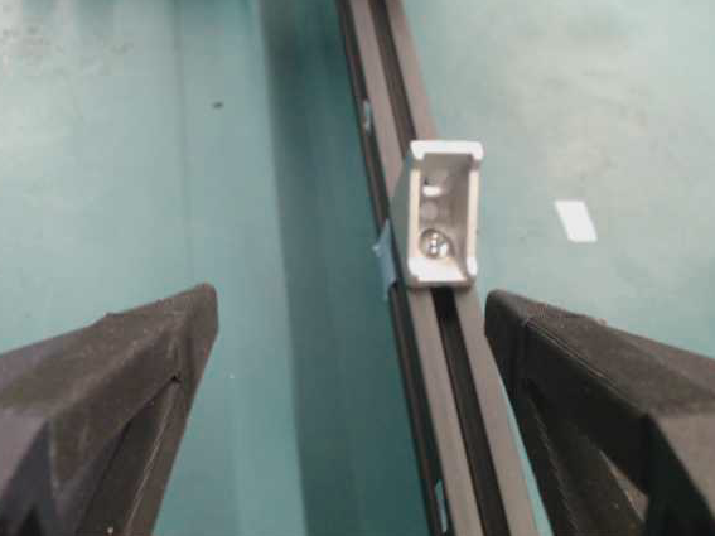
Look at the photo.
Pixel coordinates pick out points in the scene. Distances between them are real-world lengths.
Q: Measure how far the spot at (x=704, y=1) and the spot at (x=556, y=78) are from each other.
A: 10.8 centimeters
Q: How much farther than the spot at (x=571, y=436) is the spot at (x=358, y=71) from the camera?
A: 13.2 centimeters
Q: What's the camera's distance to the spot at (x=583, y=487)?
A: 13.0 centimeters
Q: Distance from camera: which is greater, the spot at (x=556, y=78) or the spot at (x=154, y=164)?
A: the spot at (x=556, y=78)
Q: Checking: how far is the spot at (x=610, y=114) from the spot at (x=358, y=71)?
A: 11.4 centimeters
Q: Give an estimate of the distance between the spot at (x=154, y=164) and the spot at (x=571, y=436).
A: 17.9 centimeters
